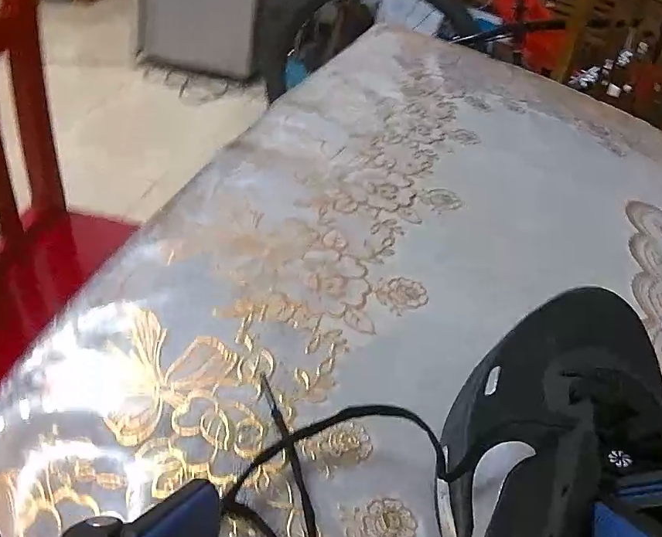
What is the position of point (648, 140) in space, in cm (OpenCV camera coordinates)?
(39.0, -17.4, 63.6)

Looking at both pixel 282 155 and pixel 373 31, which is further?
pixel 373 31

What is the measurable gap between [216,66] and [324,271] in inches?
76.96

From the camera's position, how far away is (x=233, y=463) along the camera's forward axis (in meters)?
0.25

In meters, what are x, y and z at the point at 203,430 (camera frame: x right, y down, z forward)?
(-0.061, 0.075, 0.260)

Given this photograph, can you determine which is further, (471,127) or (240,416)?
(471,127)

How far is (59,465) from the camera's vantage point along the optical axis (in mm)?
233

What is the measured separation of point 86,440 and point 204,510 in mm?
153

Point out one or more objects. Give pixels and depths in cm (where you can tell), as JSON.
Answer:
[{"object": "black shoe", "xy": [543, 411]}, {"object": "table", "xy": [349, 226], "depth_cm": 39.1}]

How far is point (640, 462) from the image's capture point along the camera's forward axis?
162 mm

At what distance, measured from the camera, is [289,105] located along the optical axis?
0.51m

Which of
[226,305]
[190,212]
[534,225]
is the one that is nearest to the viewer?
[226,305]

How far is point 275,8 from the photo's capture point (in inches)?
77.47

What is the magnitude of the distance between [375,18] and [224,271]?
172.6 centimetres

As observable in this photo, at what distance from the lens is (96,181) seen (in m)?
1.60

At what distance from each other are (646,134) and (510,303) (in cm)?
45.3

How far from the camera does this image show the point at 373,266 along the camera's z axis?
36.5 centimetres

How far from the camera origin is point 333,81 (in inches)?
22.19
